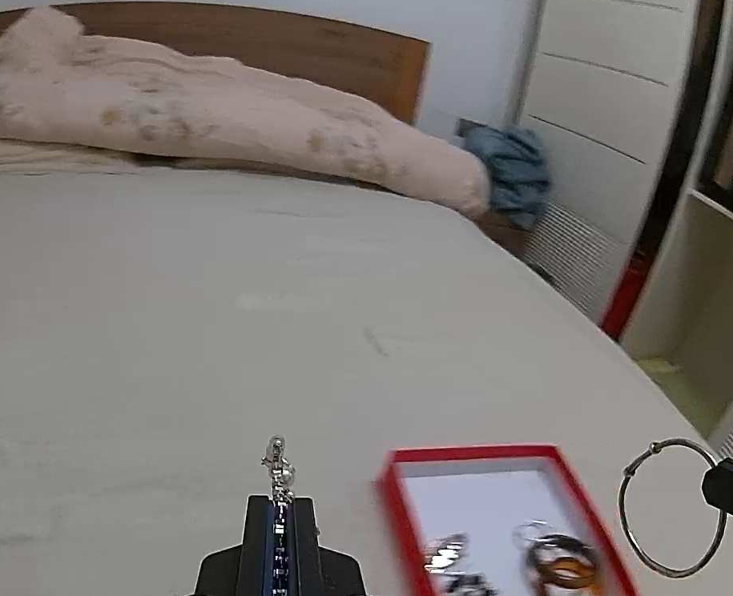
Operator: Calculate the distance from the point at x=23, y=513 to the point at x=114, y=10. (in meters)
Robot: Roughly 1.629 meters
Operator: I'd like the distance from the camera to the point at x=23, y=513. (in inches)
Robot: Roughly 11.7 inches
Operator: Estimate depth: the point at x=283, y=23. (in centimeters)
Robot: Roughly 154.1 centimeters
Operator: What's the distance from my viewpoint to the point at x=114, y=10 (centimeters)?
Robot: Roughly 130.0 centimeters
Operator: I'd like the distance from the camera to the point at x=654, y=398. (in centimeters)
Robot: Roughly 76.8 centimeters
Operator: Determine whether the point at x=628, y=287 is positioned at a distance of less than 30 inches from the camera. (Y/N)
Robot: N
